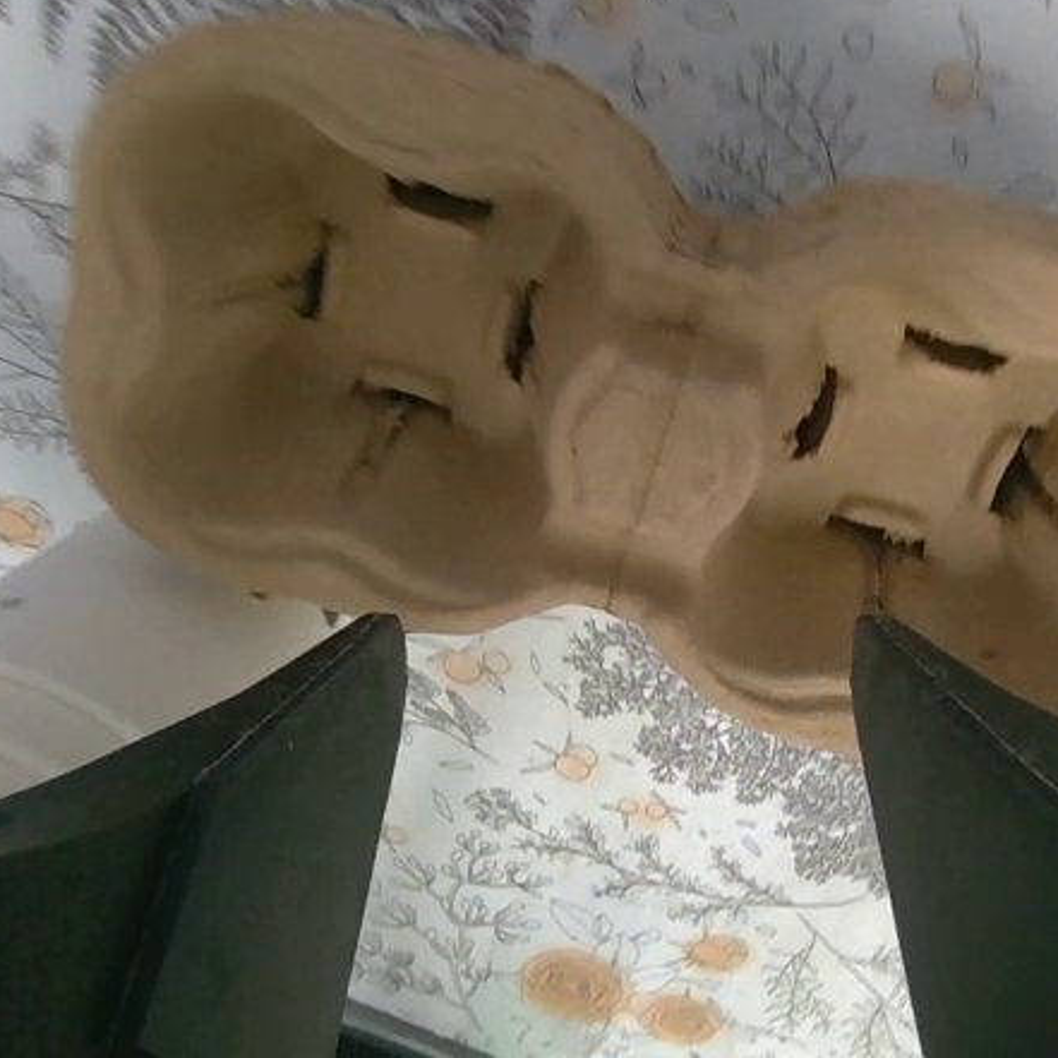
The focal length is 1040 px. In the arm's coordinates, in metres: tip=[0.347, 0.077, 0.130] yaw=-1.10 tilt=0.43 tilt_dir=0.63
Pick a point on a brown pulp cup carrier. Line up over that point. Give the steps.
Brown pulp cup carrier: at (476, 392)
Where the gripper would land: (653, 496)
Error right in the image ≈ -0.040 m
Error up in the image ≈ 0.006 m
Image right, in the arm's axes = (cos(yaw), sin(yaw)) = (cos(-1.10), sin(-1.10)) = (0.454, -0.891)
Image up, in the arm's axes = (-sin(yaw), cos(yaw)) = (0.891, 0.454)
Move = error right × image right + error up × image up = -0.040 × (0.454, -0.891) + 0.006 × (0.891, 0.454) = (-0.013, 0.038) m
Target = tip + move = (0.347, 0.077) + (-0.013, 0.038) = (0.334, 0.115) m
Length of the move = √((-0.013)² + 0.038²) = 0.040 m
Lined up before the move (within 0.02 m)? 0.040 ≥ 0.02, so no
